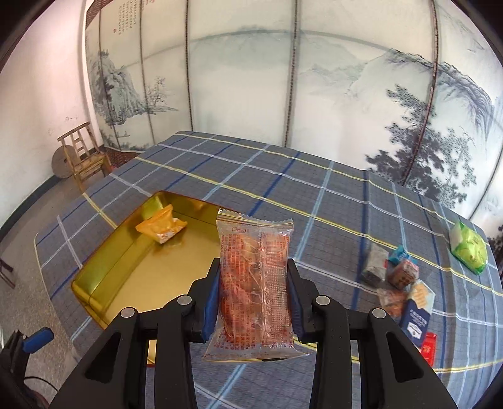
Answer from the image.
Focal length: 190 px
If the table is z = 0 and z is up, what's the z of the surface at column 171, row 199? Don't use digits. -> four centimetres
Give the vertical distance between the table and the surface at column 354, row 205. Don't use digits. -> zero centimetres
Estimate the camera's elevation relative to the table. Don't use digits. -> twenty-four centimetres
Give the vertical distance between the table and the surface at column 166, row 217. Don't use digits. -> four centimetres
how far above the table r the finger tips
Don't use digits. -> thirteen centimetres
